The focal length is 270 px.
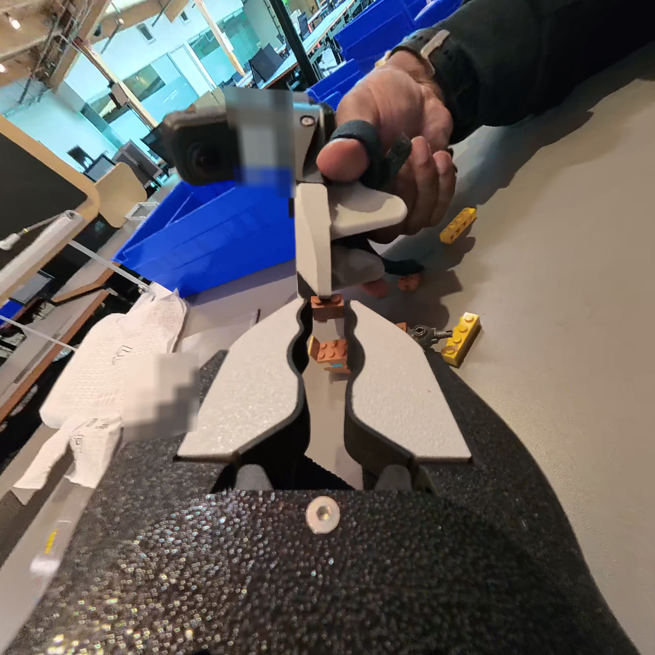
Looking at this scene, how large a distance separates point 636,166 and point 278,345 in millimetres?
260

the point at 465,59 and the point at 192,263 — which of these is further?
the point at 192,263

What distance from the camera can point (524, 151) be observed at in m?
0.24

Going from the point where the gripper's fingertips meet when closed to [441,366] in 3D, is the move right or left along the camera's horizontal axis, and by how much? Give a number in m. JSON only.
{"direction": "right", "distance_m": 0.037}

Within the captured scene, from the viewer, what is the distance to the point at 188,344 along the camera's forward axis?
0.34 metres

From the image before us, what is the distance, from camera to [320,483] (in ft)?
0.52

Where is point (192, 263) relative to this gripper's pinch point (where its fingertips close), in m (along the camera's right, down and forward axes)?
(-0.176, -0.072, 0.219)

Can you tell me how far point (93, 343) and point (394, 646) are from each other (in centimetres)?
49.6

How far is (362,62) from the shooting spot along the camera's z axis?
0.66 m

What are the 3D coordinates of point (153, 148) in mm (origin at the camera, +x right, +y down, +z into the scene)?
(-1575, -1618, 2480)

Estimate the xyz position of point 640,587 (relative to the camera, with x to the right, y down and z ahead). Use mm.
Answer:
(104, 87, 92)

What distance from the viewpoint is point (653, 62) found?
0.735ft

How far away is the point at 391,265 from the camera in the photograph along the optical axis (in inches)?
8.80

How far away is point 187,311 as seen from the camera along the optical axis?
405 mm

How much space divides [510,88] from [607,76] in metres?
0.12

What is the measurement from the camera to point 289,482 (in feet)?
0.53

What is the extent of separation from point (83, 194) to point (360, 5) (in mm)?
6530

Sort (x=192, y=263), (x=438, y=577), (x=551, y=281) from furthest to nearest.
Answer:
(x=192, y=263)
(x=551, y=281)
(x=438, y=577)

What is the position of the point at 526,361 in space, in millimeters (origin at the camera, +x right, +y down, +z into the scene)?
(107, 18, 147)

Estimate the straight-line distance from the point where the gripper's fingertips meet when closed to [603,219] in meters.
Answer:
0.18

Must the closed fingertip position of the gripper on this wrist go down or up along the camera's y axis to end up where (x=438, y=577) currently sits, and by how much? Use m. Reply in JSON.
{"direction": "down", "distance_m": 0.050}

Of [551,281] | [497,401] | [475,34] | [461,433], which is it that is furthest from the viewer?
[475,34]

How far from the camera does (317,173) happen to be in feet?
0.45

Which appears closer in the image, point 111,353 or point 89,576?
point 89,576

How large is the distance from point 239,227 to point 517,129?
0.29 metres

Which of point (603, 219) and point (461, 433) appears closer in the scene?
point (461, 433)

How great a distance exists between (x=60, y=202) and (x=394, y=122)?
524 mm
